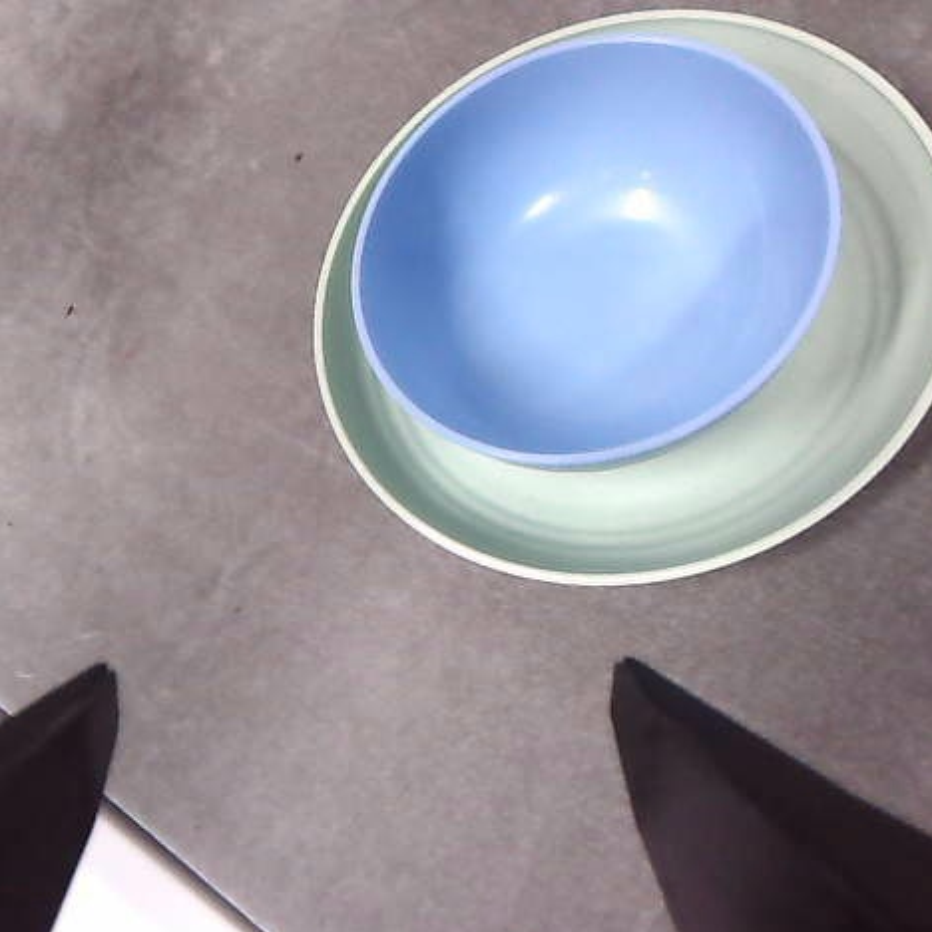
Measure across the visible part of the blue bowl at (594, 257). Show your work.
Actual size ≈ 13.7 cm
Opposite edges: (370, 361), (821, 136)
Size in the image = √((821 - 370)² + (361 - 136)²) = 504 px
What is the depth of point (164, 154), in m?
0.407
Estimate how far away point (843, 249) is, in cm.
28.9
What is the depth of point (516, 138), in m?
0.307
